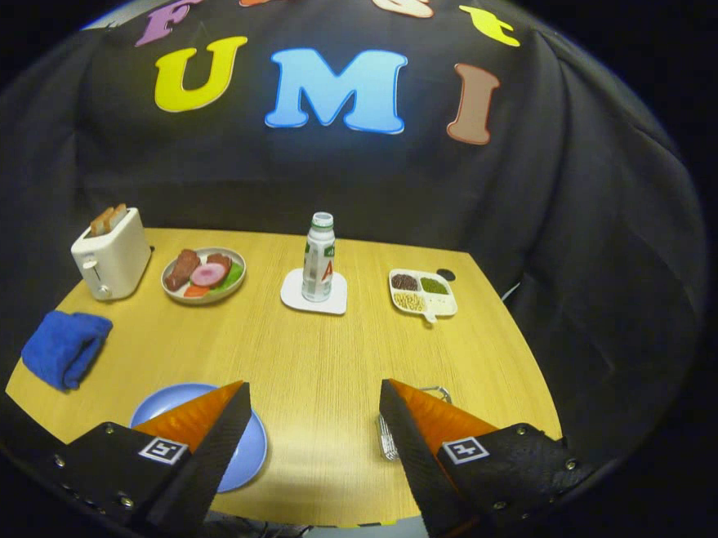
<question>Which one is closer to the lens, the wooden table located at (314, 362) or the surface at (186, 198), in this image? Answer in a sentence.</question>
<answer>Between the wooden table located at (314, 362) and the surface at (186, 198), the one closer to the camera is the wooden table located at (314, 362).</answer>
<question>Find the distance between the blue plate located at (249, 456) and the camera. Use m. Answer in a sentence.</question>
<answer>In camera coordinates, the blue plate located at (249, 456) has a depth of 0.239 metres.</answer>
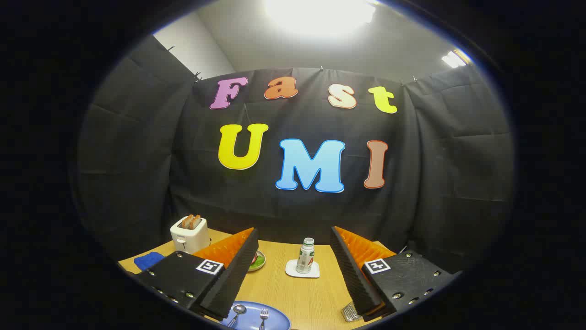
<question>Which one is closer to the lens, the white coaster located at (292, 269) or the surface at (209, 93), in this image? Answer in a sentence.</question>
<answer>Between the white coaster located at (292, 269) and the surface at (209, 93), the one closer to the camera is the white coaster located at (292, 269).</answer>
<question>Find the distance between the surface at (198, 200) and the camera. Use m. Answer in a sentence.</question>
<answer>In camera coordinates, the surface at (198, 200) has a depth of 0.803 metres.</answer>
